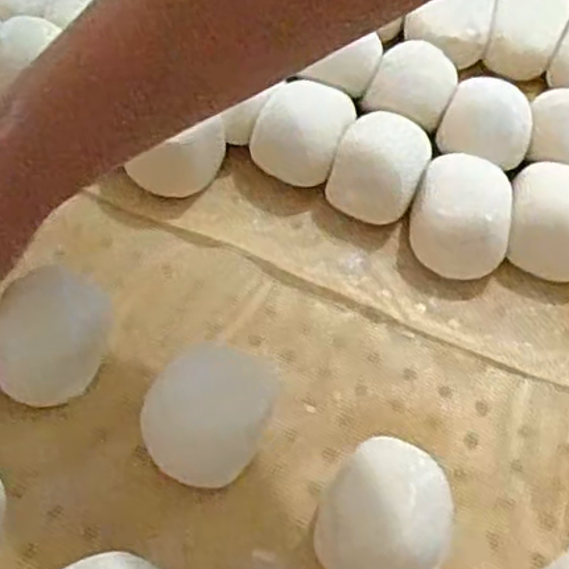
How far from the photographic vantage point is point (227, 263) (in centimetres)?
46.5

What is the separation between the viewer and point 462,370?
44.4 centimetres

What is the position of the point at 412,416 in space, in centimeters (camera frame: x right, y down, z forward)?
(6.5, 6.7, 42.7)

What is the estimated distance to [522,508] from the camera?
1.334 ft

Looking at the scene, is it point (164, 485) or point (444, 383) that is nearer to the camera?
point (164, 485)

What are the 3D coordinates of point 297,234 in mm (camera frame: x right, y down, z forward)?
(7, -30, 481)

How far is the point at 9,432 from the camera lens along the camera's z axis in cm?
39.2

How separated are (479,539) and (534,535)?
0.03m

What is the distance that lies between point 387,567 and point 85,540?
0.14m

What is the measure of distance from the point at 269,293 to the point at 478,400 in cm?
12.3

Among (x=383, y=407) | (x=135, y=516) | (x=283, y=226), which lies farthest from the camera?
(x=283, y=226)

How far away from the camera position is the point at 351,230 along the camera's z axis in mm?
488

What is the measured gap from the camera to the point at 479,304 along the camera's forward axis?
47.1 centimetres

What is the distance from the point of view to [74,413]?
0.40 metres

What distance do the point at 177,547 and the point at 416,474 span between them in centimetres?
11.3

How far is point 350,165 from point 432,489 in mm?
194

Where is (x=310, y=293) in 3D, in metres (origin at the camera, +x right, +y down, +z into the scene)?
(0.014, 0.005, 0.461)

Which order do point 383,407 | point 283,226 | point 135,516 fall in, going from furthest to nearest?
point 283,226, point 383,407, point 135,516

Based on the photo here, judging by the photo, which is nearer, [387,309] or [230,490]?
[230,490]

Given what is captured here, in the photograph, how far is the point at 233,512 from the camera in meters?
0.39

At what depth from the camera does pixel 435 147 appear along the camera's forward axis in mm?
505

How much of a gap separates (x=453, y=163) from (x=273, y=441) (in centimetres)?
20.0

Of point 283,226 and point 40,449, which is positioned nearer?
point 40,449
